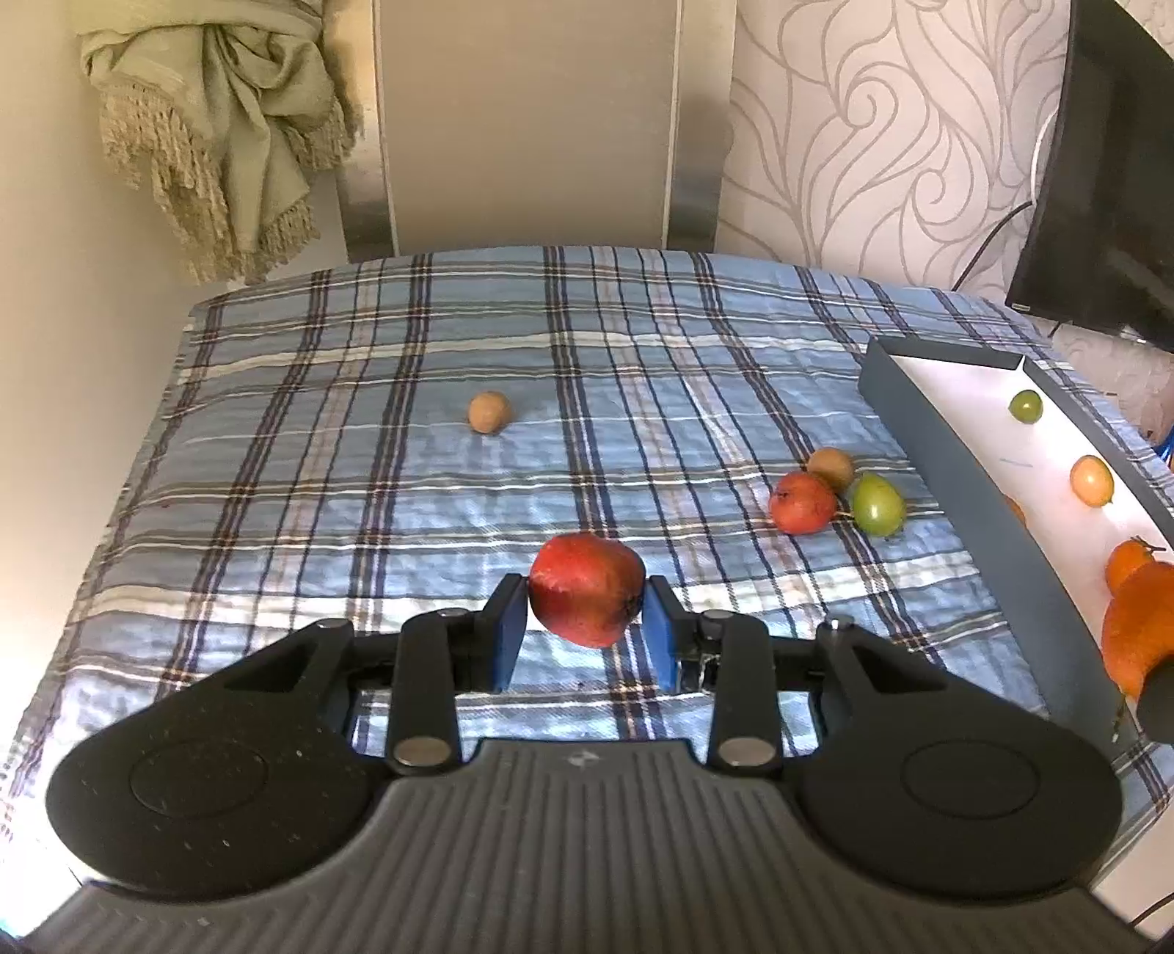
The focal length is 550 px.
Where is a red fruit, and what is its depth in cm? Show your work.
Pixel: (585, 577)
Endpoints: (570, 641), (599, 537)
Size in the image = √((599 − 570)² + (641 − 537)²) = 108 px
Real size ≈ 2.9 cm
Depth = focal length × real size ÷ size in the image = 550 × 2.9 ÷ 108 = 14.8 cm
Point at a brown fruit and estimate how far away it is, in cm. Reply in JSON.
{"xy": [833, 465], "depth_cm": 26.3}
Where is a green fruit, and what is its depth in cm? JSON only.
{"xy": [878, 508], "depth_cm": 24.0}
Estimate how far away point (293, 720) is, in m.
0.060
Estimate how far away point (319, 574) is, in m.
0.225
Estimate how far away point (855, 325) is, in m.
0.431
